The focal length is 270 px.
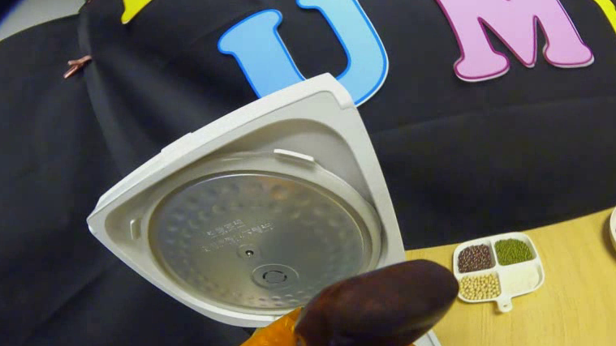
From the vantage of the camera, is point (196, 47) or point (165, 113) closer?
point (196, 47)

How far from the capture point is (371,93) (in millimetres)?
446

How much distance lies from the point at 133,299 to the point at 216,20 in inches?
39.28

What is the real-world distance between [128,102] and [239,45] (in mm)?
311

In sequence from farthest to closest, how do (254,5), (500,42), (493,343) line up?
(254,5) > (500,42) > (493,343)

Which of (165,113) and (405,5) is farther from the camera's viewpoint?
(165,113)

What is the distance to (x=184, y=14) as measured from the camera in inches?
16.74

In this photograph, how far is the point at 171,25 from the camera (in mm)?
437

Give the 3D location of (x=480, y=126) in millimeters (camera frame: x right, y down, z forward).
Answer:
(330, -109, 419)

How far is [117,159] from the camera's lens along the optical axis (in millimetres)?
551

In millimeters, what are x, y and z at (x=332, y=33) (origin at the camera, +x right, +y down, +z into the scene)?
(40, -292, 416)

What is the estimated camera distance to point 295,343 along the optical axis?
8.7 cm

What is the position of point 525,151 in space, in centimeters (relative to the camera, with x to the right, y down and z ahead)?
(44.5, -6.4, 40.1)

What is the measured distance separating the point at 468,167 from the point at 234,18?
1.907ft

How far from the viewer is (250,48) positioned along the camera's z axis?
0.448 m

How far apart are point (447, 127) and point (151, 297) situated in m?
1.028

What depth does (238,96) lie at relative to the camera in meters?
0.492

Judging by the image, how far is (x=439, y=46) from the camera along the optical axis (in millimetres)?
380

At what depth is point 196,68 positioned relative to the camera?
1.554 feet

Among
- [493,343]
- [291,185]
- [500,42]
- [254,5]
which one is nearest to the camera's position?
[291,185]

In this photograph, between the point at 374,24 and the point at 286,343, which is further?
the point at 374,24

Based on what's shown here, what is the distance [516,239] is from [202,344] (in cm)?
109.5

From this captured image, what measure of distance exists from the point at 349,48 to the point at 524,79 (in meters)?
0.352
